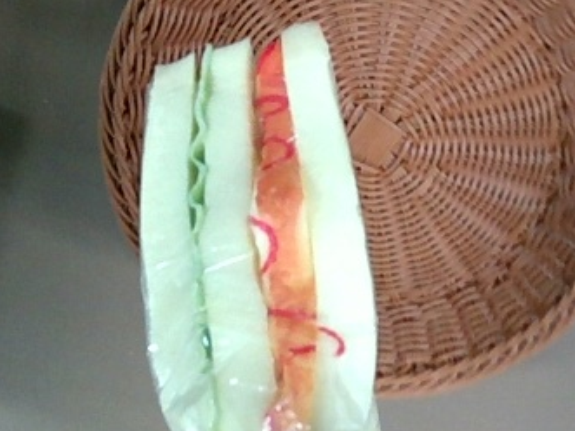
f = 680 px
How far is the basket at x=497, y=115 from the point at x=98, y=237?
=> ~27cm
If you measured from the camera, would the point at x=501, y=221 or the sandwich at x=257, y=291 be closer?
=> The sandwich at x=257, y=291
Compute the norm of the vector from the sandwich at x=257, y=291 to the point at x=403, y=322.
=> ~29cm
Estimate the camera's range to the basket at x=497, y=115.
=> ~37cm
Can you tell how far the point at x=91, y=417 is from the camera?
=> ~51cm
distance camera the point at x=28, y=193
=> ~45cm
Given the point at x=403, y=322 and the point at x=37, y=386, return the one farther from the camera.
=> The point at x=37, y=386
